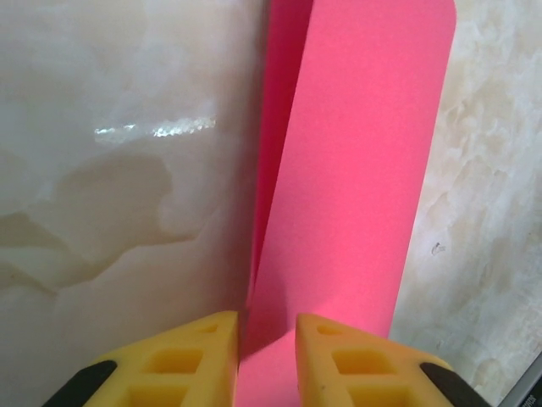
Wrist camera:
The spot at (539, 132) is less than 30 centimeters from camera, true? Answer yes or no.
Yes.
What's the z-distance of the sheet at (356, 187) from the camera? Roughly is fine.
13 centimeters.
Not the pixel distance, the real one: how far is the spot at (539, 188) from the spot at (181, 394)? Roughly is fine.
30 centimeters.
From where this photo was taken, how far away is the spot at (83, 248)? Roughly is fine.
8 centimeters.
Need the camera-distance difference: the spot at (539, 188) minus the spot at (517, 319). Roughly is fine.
-4 centimeters.
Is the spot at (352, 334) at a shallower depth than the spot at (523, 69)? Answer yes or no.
Yes.
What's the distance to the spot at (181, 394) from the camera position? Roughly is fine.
6 centimeters.
